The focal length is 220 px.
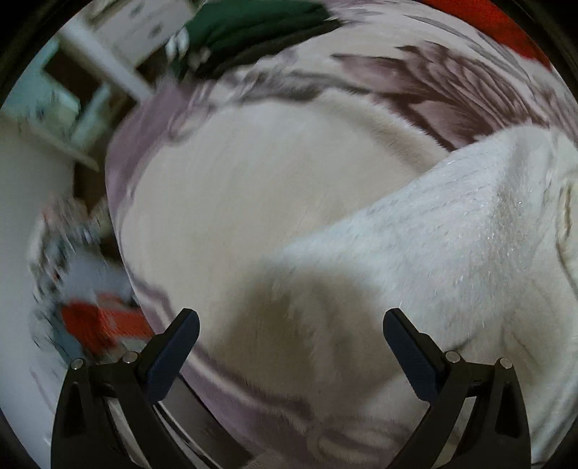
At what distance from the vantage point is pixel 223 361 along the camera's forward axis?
6.91 inches

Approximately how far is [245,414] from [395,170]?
0.885 ft

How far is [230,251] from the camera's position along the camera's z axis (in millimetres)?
196

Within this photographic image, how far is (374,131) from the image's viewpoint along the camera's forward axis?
0.624 feet

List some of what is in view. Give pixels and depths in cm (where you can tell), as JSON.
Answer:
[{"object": "red cloth", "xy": [506, 21]}, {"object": "folded dark green garment", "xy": [252, 25]}, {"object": "large white fuzzy knit garment", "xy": [451, 245], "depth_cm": 15.3}, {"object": "floral blanket", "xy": [252, 188], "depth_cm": 20.8}]

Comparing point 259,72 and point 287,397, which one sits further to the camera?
point 259,72

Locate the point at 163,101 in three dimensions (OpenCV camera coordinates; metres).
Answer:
(-0.268, -0.303, 0.339)

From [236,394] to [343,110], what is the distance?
12.14 inches

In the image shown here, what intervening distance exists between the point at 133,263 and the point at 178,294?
0.333ft

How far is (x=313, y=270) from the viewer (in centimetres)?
17.6

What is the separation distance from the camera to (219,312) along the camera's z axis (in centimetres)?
18.6

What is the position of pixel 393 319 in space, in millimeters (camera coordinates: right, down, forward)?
(53, 39, 99)

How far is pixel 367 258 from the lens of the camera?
0.168m

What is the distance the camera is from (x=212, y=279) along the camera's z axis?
7.67 inches

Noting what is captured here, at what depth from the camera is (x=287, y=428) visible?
0.486 feet

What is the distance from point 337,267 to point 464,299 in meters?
0.120

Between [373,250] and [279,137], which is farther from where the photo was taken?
[279,137]

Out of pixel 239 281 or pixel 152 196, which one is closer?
pixel 239 281
